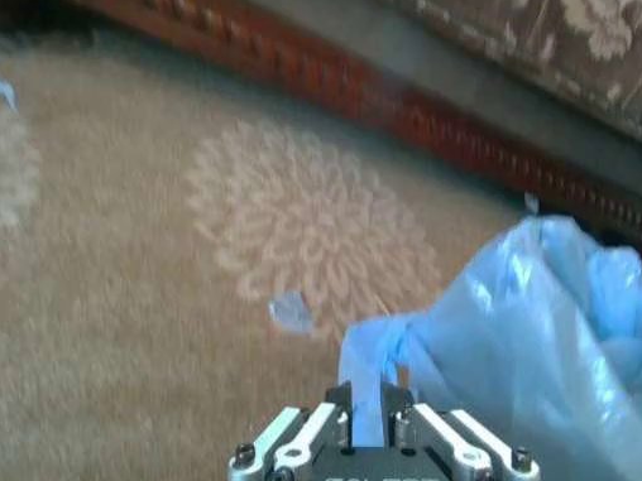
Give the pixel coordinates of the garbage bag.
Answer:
[569, 375]

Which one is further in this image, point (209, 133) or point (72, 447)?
point (209, 133)

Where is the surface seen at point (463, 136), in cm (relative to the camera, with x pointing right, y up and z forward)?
(29.5, 16.0, 84.1)

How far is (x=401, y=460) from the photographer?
0.431ft

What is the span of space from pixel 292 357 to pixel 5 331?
0.271 meters

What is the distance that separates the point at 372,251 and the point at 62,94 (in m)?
0.490

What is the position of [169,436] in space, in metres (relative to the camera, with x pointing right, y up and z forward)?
(-0.138, -0.135, 0.380)

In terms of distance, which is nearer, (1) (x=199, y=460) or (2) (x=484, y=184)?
(1) (x=199, y=460)

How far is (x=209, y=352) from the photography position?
0.450 metres

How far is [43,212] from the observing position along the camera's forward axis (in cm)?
47.2

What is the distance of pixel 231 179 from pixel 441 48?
0.419m

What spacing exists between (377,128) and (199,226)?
1.279 feet

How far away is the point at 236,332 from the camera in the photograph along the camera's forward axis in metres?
0.481

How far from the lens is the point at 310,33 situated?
703mm

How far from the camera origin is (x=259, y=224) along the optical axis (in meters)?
0.617

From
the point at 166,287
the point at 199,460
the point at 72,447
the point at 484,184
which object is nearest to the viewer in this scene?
the point at 72,447

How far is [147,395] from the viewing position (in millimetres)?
395

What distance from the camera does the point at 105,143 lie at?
58.9 cm
